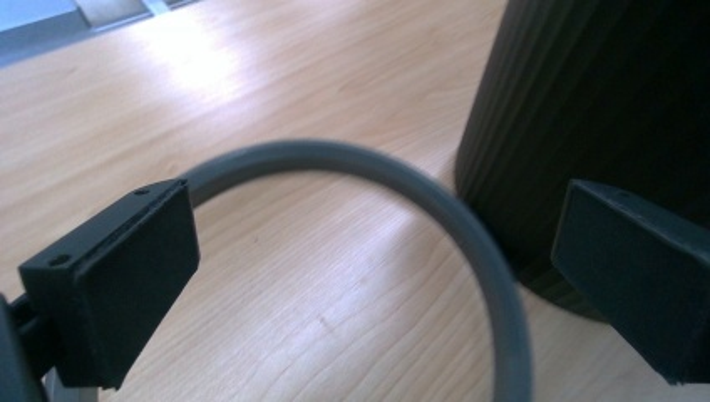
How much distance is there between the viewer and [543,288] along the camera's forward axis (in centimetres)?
22.4

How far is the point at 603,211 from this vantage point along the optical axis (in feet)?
0.240

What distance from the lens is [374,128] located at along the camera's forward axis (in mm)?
309

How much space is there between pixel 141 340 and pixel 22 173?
0.294 metres

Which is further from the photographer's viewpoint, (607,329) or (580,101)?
(607,329)

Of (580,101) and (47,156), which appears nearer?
(580,101)

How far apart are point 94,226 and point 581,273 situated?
9.7 centimetres

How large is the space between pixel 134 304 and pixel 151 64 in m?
0.352

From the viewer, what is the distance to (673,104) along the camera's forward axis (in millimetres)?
123

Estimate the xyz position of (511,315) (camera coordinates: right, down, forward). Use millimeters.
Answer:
(96, 70, 222)

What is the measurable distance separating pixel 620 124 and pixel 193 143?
27.8 cm

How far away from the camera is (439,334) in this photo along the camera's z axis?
0.715 feet

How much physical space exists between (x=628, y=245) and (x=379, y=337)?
16.9 cm

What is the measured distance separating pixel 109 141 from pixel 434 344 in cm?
28.7

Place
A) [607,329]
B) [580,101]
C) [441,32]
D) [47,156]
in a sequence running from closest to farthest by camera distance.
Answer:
[580,101] < [607,329] < [47,156] < [441,32]

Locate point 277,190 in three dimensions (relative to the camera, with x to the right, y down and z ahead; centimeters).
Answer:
(-5.8, -0.8, 27.0)

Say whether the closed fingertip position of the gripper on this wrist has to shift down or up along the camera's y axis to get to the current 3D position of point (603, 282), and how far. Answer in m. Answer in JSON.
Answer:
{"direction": "down", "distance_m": 0.021}

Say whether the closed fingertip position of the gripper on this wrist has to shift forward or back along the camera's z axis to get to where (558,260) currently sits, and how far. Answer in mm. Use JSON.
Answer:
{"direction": "back", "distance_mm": 21}

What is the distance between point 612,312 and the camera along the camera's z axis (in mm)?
72

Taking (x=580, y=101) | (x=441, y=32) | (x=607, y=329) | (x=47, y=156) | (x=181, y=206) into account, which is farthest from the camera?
(x=441, y=32)

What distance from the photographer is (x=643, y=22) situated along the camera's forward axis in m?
0.118

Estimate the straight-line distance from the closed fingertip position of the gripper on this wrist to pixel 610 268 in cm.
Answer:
6.1

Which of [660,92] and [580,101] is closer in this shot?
[660,92]

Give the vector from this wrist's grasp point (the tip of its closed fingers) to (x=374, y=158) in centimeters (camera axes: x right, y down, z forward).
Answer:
(1.1, -2.9, 17.9)

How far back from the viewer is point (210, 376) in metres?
0.200

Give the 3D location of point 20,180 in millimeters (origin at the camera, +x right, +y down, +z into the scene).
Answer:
(-245, -15, 265)

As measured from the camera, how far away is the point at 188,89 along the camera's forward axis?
325 mm
